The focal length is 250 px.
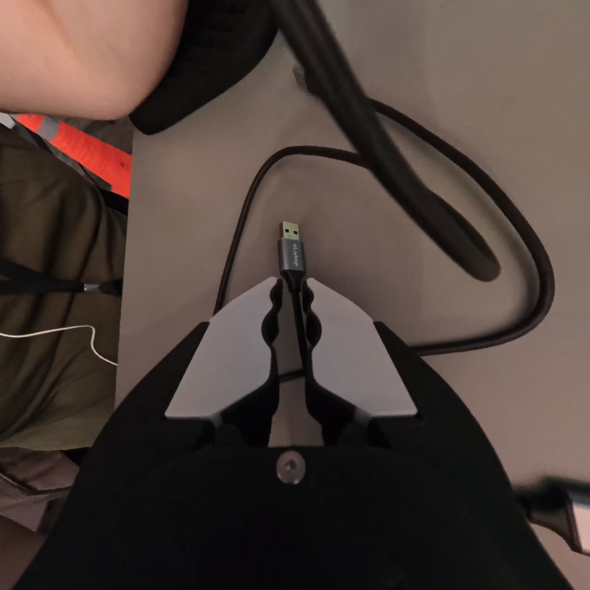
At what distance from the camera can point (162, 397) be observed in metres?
0.068

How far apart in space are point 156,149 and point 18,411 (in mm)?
296

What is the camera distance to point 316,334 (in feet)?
0.321

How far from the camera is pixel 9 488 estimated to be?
347 mm

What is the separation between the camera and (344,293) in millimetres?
142

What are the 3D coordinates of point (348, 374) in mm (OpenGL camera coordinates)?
(16, -24, -75)

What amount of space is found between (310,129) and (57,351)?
1.070 feet

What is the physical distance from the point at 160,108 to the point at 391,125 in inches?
8.65

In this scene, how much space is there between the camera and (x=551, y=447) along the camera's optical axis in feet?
0.315

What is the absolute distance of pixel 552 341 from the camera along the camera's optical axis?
0.329 feet

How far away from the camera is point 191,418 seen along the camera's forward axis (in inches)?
2.49

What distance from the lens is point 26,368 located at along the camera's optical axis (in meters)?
0.241

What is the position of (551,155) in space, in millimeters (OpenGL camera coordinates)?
(113, 61, -109)

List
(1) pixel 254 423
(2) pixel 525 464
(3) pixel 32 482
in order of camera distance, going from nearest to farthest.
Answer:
(1) pixel 254 423
(2) pixel 525 464
(3) pixel 32 482

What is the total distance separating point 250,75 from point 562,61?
0.651 feet

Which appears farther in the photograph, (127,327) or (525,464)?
(127,327)

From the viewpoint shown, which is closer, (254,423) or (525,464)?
(254,423)

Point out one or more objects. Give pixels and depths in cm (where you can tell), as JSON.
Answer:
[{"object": "silver connector", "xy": [292, 255], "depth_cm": 14.3}, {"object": "grey table", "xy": [415, 80], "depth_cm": 14.2}, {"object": "thick black cable", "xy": [399, 178]}]
